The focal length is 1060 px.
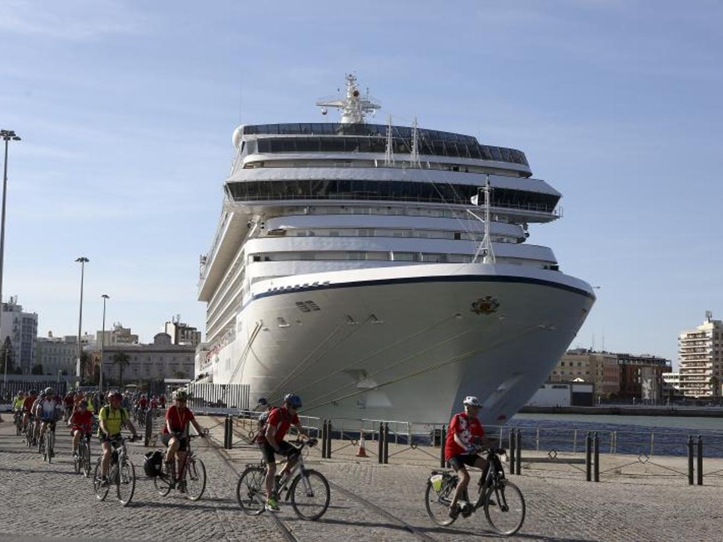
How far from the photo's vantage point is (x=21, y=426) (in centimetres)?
3221

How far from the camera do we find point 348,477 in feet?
61.9

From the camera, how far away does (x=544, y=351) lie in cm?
3047

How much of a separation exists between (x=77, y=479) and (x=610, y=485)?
942 cm

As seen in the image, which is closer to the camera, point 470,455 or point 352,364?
point 470,455

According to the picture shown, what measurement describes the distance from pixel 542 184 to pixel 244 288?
1130 cm

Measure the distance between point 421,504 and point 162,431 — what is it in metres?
3.86

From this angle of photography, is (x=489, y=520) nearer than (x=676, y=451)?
Yes

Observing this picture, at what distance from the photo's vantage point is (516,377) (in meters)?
30.3

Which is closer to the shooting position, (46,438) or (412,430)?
(46,438)

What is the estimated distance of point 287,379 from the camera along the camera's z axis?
107 ft

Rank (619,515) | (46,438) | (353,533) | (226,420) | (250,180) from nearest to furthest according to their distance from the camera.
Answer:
1. (353,533)
2. (619,515)
3. (46,438)
4. (226,420)
5. (250,180)

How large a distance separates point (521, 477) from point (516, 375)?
10107mm

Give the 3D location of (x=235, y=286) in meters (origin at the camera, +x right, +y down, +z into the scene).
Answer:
(-5.29, 0.67, 44.52)

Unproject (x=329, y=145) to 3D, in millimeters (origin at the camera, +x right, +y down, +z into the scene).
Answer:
(-1148, -4563, 38552)

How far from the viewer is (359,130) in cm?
4360

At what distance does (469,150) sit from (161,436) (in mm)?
26106

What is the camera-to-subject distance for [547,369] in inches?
1246

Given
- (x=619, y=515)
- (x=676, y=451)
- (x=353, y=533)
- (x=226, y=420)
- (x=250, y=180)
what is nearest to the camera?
(x=353, y=533)

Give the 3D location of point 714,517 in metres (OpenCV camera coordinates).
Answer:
(4.77, 3.33, 14.26)

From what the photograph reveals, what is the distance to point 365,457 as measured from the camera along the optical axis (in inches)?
957

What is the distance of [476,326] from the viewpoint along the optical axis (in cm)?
2812

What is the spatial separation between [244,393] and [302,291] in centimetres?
728
